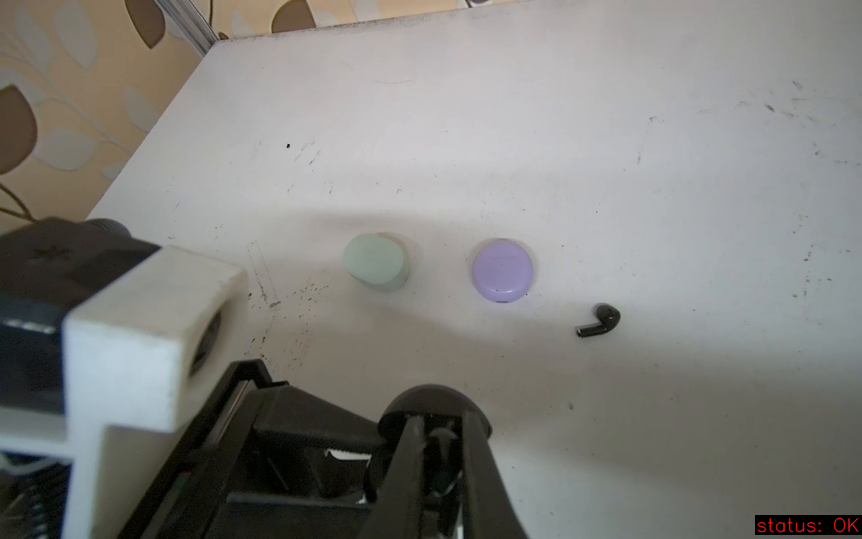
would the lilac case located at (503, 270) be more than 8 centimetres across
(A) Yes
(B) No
(B)
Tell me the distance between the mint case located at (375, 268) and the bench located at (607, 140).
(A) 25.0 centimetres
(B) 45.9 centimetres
(A)
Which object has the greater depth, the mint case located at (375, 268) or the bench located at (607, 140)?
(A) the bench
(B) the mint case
(A)
